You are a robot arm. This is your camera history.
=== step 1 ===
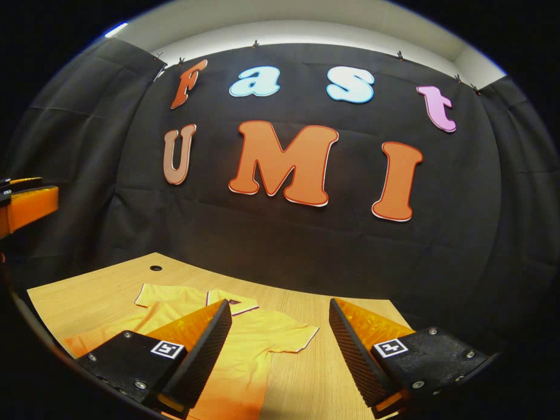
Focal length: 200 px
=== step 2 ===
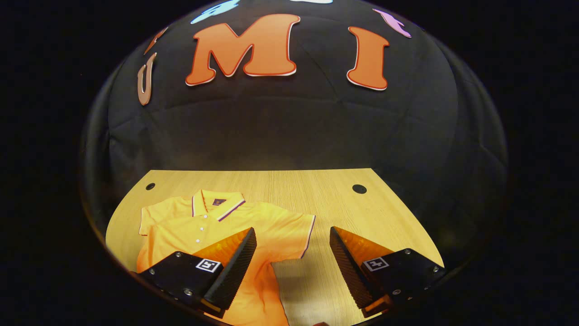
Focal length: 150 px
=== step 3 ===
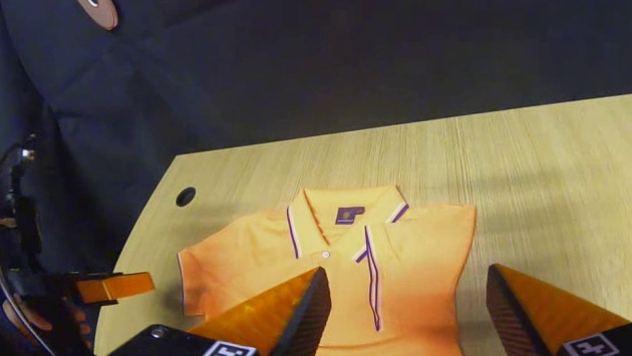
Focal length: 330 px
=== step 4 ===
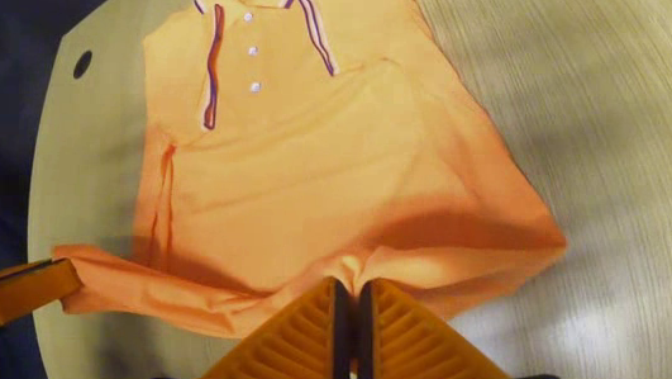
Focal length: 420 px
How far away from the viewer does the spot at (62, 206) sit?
about 44.9 cm
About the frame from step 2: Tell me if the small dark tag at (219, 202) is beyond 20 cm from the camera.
yes
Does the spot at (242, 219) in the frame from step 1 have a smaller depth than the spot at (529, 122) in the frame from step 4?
no
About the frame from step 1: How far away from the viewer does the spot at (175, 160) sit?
about 73.5 cm
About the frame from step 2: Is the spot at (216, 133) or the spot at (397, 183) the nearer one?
the spot at (216, 133)
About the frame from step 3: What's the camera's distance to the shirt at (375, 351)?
about 28.9 cm
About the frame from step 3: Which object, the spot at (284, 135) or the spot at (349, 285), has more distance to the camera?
the spot at (284, 135)
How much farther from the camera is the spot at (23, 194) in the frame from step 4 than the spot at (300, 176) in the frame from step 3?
27.1 cm
